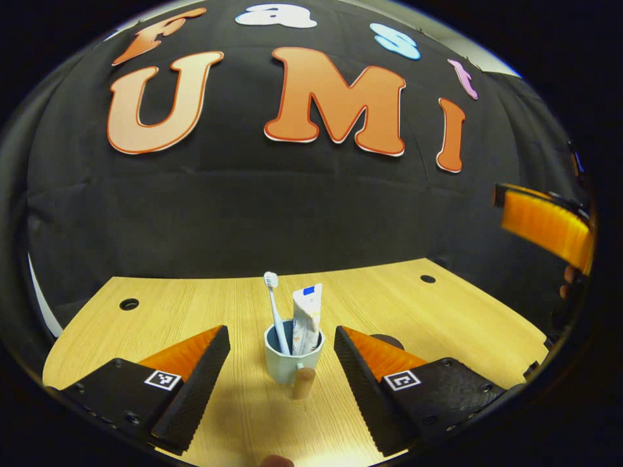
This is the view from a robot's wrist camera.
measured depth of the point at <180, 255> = 48.5 cm
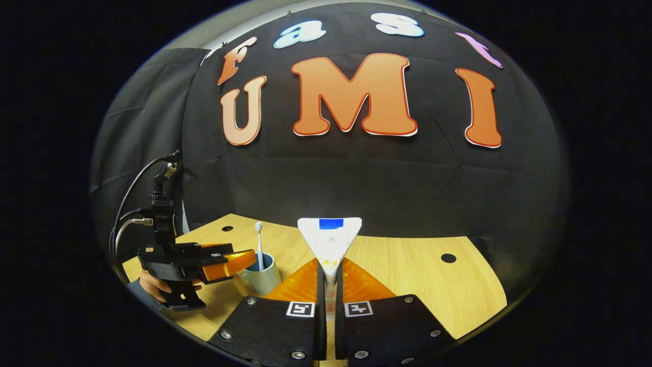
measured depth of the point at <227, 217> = 66.1 cm
